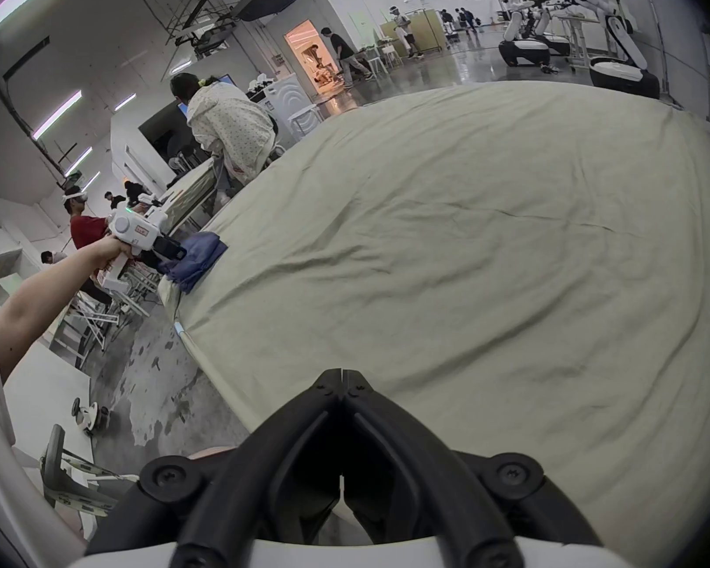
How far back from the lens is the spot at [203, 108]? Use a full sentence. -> The camera sees the spot at [203, 108] at a depth of 91.1cm.
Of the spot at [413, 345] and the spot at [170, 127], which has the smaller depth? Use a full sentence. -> In the depth comparison of the spot at [413, 345] and the spot at [170, 127], the closer one is the spot at [413, 345].
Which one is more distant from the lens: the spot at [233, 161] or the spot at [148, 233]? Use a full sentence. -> Comparing the spot at [148, 233] and the spot at [233, 161], the more distant object is the spot at [233, 161].
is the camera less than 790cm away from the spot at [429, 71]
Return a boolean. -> true
